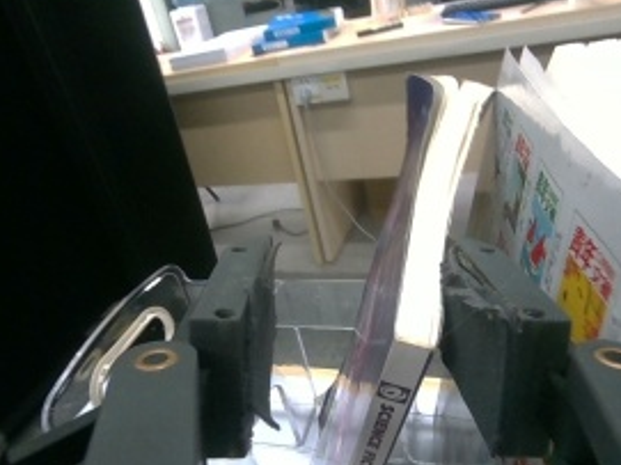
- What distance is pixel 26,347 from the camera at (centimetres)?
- 130.5 centimetres
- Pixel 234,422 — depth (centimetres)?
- 7.5 centimetres
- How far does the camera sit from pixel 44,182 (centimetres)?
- 131.4 centimetres
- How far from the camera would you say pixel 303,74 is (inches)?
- 57.5 inches
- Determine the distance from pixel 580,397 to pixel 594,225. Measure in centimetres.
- 5.3 centimetres
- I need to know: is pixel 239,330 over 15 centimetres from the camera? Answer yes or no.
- No
